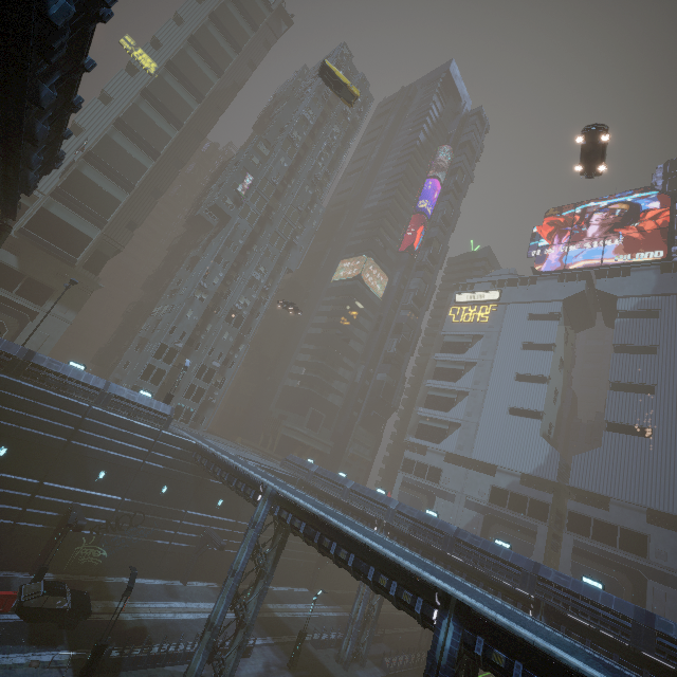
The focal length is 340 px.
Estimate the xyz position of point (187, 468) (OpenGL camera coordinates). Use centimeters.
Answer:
(-1440, -1238, -3234)

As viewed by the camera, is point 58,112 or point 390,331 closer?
point 58,112

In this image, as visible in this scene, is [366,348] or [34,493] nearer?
[34,493]

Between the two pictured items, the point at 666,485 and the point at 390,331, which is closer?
the point at 666,485

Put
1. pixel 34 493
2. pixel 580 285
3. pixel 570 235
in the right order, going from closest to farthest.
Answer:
pixel 34 493
pixel 580 285
pixel 570 235

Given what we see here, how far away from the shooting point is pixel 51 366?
25.8 m

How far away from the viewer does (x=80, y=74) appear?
488 inches

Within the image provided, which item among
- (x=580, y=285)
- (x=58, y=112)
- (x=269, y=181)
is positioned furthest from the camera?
(x=580, y=285)

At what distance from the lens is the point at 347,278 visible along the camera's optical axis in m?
73.1

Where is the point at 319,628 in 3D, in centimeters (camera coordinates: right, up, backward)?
(-187, -2933, -3419)

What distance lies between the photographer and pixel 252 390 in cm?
6881

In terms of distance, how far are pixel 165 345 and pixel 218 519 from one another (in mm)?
22493

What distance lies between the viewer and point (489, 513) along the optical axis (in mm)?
49812

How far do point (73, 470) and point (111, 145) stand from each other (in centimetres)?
3818

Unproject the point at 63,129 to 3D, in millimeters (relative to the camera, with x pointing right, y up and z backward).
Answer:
(-12690, 9658, -15648)

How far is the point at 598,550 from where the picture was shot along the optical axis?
1613 inches

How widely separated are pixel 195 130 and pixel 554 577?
66.6 metres

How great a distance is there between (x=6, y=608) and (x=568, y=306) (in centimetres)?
7630

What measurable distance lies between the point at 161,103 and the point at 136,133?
602cm

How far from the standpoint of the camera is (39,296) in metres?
39.5

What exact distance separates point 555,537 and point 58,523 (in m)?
58.5

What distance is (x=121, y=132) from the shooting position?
1671 inches

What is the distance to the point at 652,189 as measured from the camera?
58.7 m
